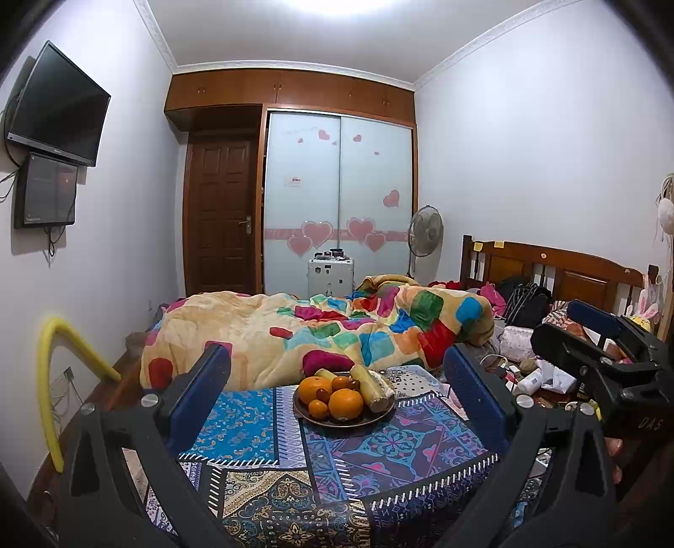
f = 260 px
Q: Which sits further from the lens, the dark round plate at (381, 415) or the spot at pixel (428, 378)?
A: the spot at pixel (428, 378)
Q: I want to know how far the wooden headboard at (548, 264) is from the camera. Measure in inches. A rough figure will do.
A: 43 inches
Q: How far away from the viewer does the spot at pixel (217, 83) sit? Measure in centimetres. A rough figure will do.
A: 177 centimetres
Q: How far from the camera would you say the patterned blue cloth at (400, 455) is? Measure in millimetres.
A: 309 millimetres
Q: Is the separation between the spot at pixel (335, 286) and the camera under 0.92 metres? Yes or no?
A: no
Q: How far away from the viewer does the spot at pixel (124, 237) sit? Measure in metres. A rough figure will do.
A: 1.38 metres
